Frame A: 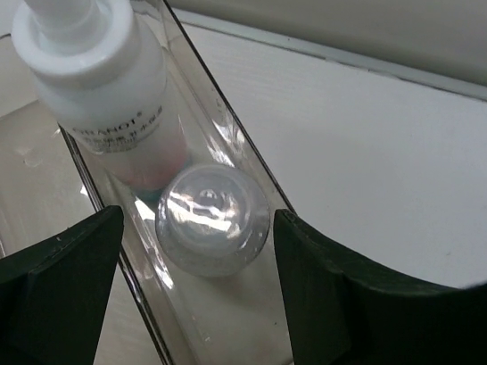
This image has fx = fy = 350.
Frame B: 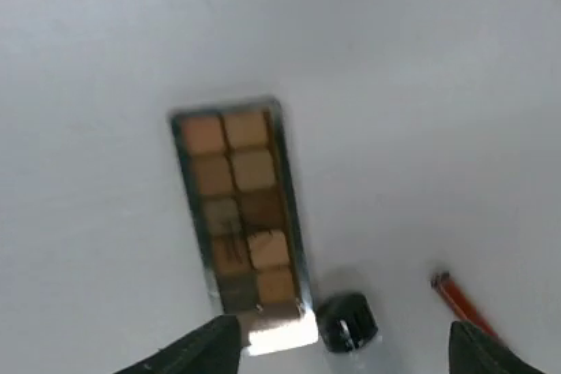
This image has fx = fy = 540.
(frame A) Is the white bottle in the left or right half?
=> left
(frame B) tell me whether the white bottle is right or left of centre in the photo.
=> right
